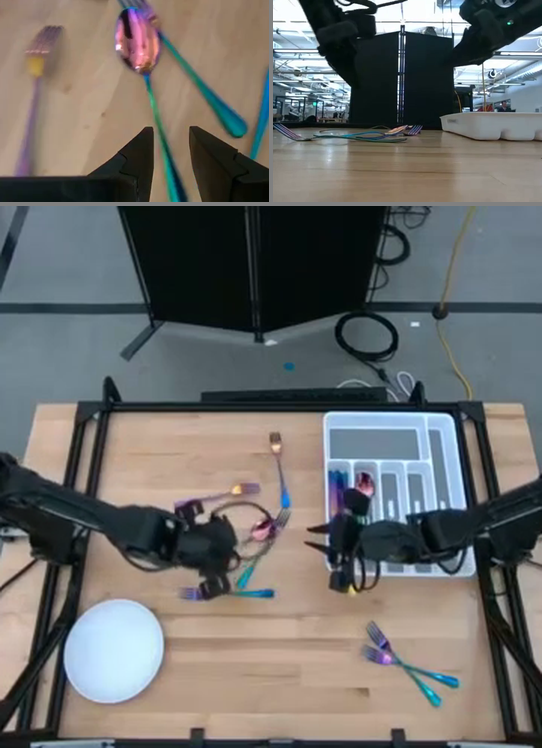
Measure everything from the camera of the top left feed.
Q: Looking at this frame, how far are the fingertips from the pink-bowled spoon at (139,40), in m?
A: It's 0.124 m.
